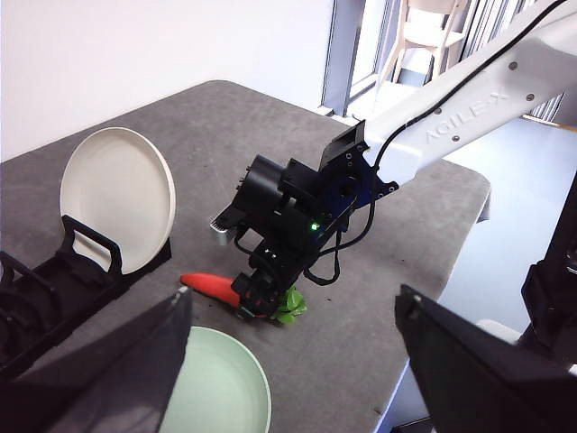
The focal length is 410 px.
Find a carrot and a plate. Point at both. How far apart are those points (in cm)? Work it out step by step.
Carrot: at (215, 286), depth: about 55.6 cm
Plate: at (117, 188), depth: about 58.9 cm
Offset in the image plane: about 19.8 cm
Depth offset = 58.9 - 55.6 = 3.3 cm
Distance = sqrt(offset in the image plane^2 + depth offset^2) = sqrt(19.8^2 + 3.3^2) = 20.1 cm
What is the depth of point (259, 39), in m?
1.351
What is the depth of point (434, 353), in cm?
10.5
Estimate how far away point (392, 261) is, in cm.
66.3
